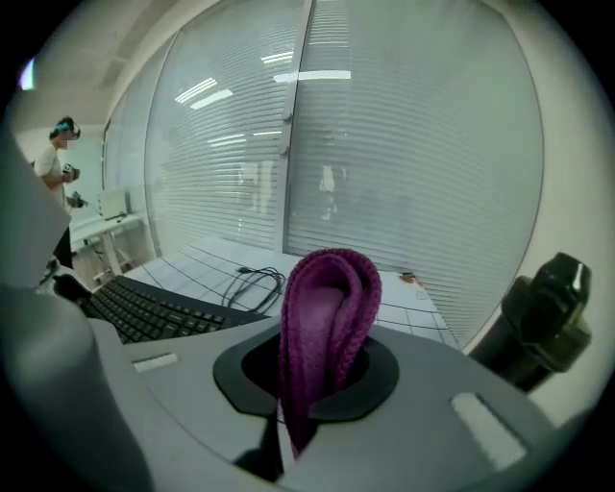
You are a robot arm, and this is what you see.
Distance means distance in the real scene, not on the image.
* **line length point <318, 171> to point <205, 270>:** 42.6 cm
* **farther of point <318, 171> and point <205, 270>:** Point <318, 171>
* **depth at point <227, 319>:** 19.1 cm
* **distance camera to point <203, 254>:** 41.1 cm
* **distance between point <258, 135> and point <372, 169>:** 38.7 cm
